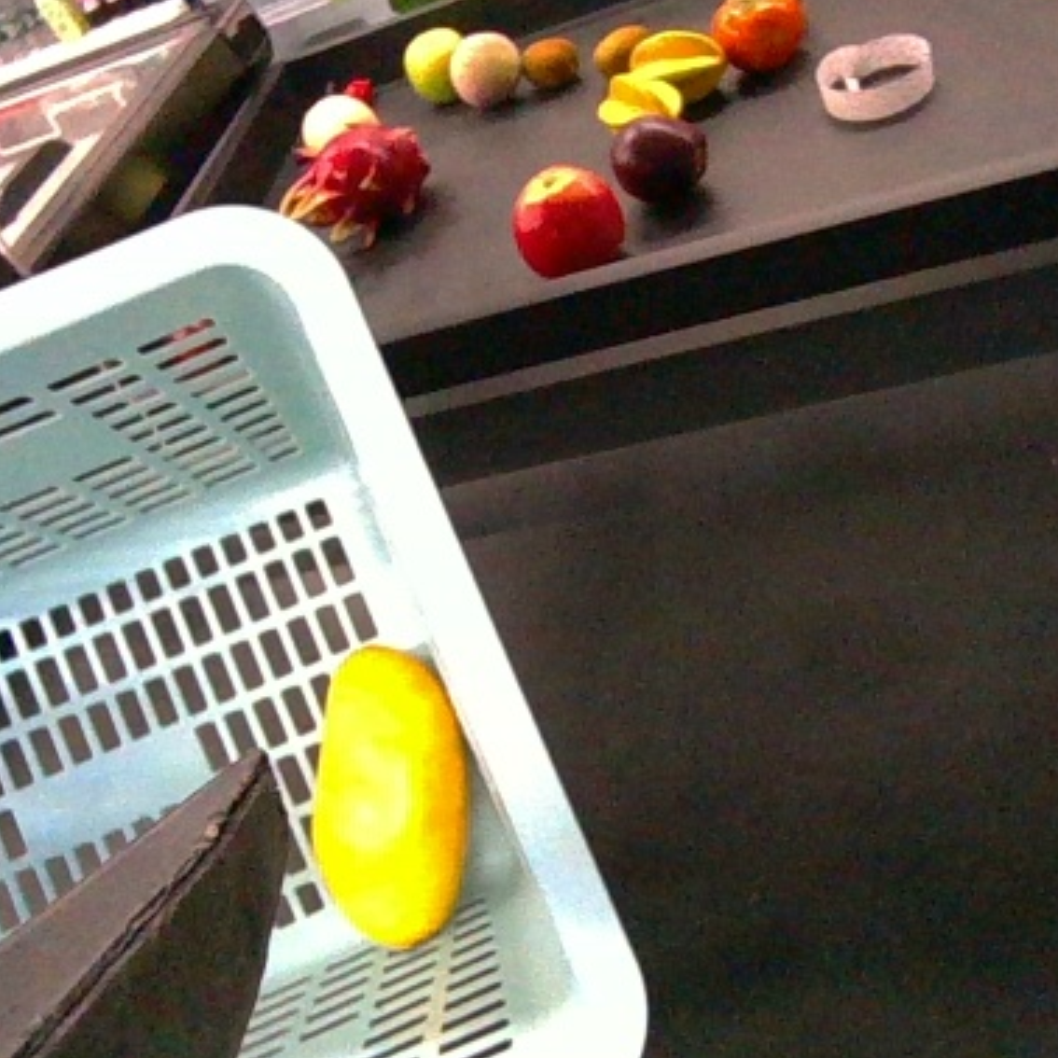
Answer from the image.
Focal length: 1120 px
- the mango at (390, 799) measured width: 61mm.
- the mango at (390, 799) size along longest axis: 118mm.
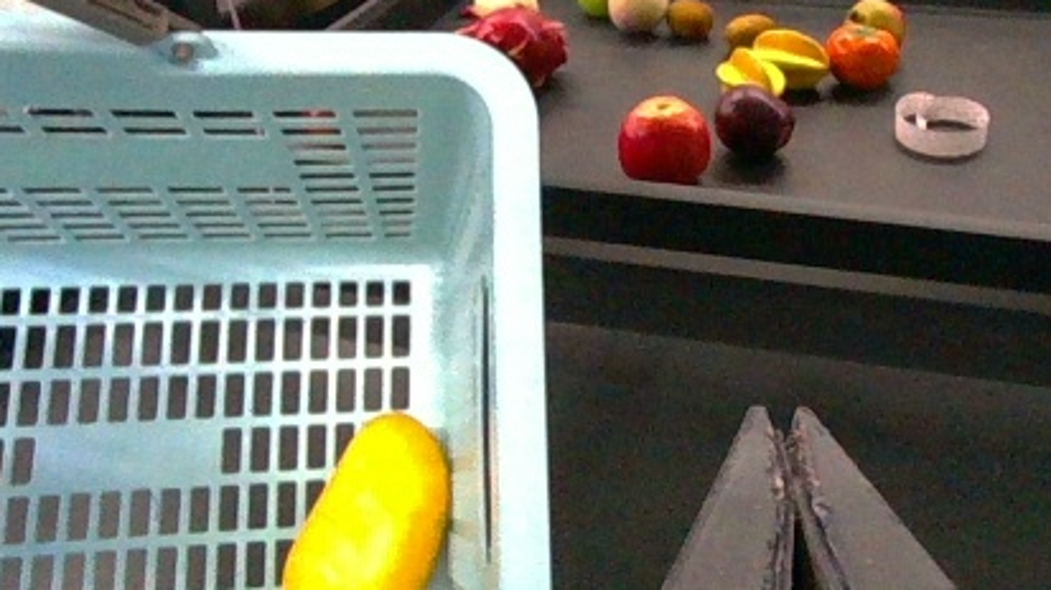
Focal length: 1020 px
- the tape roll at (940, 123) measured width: 100mm.
